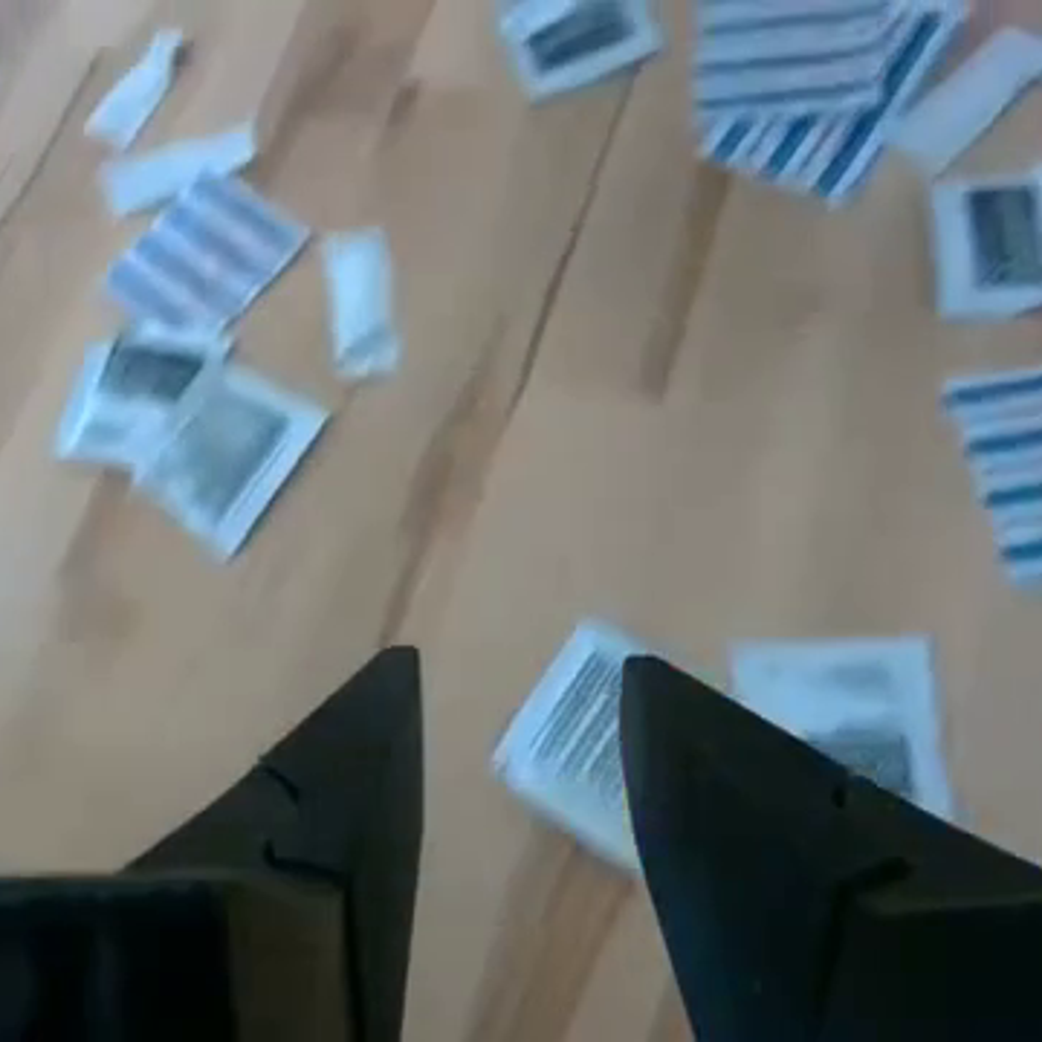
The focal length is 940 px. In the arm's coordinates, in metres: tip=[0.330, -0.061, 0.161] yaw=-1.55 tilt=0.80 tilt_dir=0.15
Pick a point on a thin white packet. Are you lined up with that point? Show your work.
Thin white packet: pixel (357, 250)
Going straight down, the gripper lands at: (565, 847)
Offset right in the picture ≈ -0.062 m
Offset up in the picture ≈ 0.201 m
Picture right, in the arm's axes = (cos(yaw), sin(yaw)) = (cos(-1.55), sin(-1.55)) = (0.021, -1.000)
Picture up, in the arm's axes = (-sin(yaw), cos(yaw)) = (1.000, 0.021)
Move = offset right × picture right + offset up × picture up = -0.062 × (0.021, -1.000) + 0.201 × (1.000, 0.021) = (0.200, 0.066) m
Goal = tip + move = (0.330, -0.061) + (0.200, 0.066) = (0.530, 0.005) m
Length of the move = √(0.200² + 0.066²) = 0.211 m
Lined up (within 0.02 m)? 0.211 ≥ 0.02, so no
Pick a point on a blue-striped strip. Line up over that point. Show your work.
Blue-striped strip: pixel (1031, 493)
Going straight down, the gripper lands at: (565, 847)
Offset right in the picture ≈ 0.133 m
Offset up in the picture ≈ 0.088 m
Picture right, in the arm's axes = (cos(yaw), sin(yaw)) = (cos(-1.55), sin(-1.55)) = (0.021, -1.000)
Picture up, in the arm's axes = (-sin(yaw), cos(yaw)) = (1.000, 0.021)
Move = offset right × picture right + offset up × picture up = 0.133 × (0.021, -1.000) + 0.088 × (1.000, 0.021) = (0.091, -0.131) m
Goal = tip + move = (0.330, -0.061) + (0.091, -0.131) = (0.421, -0.192) m
Length of the move = √(0.091² + (-0.131)²) = 0.160 m
Lined up already (within 0.02 m)? 0.160 ≥ 0.02, so no
